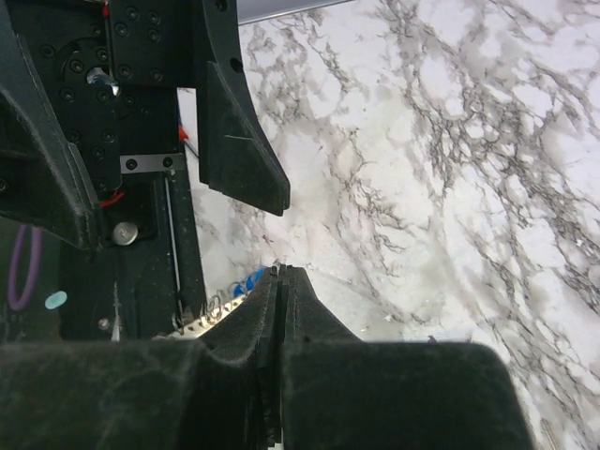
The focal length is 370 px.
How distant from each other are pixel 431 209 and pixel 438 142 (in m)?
0.096

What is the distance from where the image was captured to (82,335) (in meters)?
0.374

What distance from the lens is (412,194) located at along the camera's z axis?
42.4 centimetres

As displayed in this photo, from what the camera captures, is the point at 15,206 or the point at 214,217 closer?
the point at 15,206

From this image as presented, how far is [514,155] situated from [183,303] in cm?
41.9

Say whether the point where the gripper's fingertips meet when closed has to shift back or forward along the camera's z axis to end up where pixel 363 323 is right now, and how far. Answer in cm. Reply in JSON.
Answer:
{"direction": "forward", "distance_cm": 21.7}

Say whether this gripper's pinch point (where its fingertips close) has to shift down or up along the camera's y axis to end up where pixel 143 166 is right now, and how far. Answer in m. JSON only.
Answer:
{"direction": "up", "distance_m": 0.052}

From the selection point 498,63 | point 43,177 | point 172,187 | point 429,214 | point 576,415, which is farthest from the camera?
point 498,63

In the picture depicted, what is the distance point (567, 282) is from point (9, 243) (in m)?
0.616

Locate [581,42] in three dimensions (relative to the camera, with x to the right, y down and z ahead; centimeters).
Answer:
(39.1, -25.9, 50.9)

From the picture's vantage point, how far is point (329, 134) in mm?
467

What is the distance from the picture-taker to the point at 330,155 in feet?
1.489

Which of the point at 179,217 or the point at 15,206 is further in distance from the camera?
the point at 179,217

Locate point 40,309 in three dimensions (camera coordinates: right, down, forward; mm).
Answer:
(-281, 88, 389)

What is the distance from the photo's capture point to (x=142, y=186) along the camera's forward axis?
0.443 metres

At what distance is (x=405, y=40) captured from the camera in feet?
1.743

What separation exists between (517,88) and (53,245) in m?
0.612

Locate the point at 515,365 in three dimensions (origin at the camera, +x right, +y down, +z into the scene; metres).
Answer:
(0.199, 0.129, 0.341)

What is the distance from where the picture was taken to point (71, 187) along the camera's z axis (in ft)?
0.349

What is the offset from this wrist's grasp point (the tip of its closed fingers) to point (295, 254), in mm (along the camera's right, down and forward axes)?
(-2, 10, 252)

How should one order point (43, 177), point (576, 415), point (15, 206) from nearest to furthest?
1. point (43, 177)
2. point (15, 206)
3. point (576, 415)

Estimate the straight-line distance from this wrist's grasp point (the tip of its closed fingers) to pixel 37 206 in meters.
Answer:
0.093

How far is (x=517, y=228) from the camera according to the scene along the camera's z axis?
399 mm

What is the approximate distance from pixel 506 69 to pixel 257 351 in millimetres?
567

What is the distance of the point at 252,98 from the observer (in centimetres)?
50.0

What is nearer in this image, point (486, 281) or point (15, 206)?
point (15, 206)

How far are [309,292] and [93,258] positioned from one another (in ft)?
1.256
